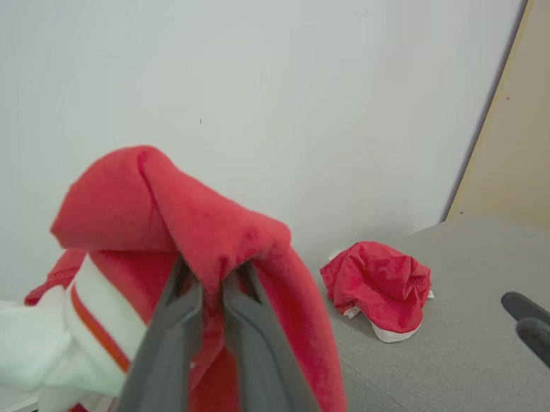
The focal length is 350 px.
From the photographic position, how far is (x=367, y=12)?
2.857 ft

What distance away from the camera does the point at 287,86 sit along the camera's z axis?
77.0cm

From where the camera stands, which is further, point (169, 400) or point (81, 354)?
point (81, 354)

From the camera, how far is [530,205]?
1.54 m

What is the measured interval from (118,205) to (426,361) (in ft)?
1.79

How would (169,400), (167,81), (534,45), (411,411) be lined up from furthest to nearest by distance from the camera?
(534,45)
(167,81)
(411,411)
(169,400)

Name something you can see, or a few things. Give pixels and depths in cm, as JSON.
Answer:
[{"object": "crumpled red cloth", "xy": [377, 286], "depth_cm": 57.8}]

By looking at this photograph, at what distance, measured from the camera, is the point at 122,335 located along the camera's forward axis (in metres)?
0.10

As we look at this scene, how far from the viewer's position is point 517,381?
50.2 centimetres

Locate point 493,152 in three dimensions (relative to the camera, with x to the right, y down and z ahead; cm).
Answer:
(87.8, -21.7, 159.2)

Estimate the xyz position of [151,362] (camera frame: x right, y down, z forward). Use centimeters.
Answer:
(-2.3, 3.0, 6.2)

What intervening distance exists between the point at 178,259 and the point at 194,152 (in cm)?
59.2

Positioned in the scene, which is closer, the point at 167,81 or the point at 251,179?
the point at 167,81

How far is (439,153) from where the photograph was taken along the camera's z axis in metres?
1.48

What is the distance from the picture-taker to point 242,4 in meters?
0.62

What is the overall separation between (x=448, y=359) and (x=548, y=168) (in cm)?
128.9

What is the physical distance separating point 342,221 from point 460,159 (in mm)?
821

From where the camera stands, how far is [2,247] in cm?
45.3
